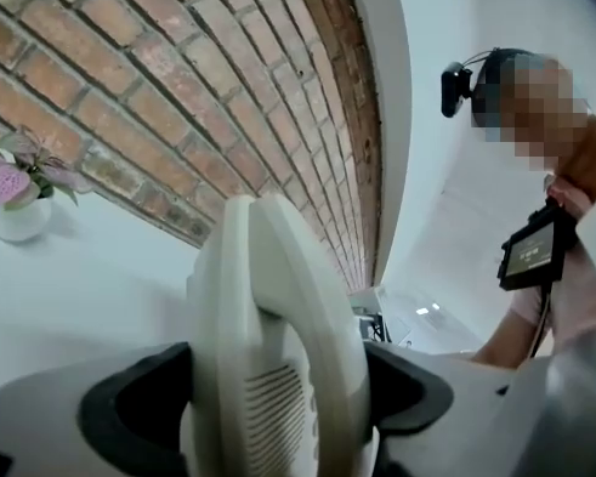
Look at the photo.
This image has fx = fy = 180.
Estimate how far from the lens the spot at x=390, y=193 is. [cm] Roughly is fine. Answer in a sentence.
Along the camera's viewing axis, the spot at x=390, y=193 is 84 centimetres out.
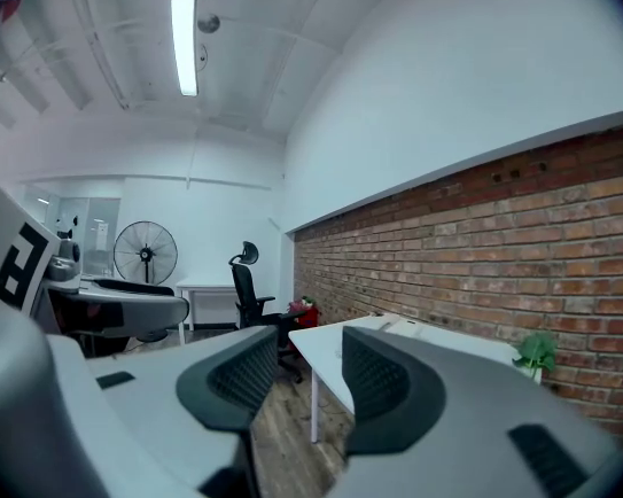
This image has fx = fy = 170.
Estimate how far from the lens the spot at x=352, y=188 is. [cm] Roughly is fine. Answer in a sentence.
Along the camera's viewing axis, the spot at x=352, y=188 is 106 centimetres out.
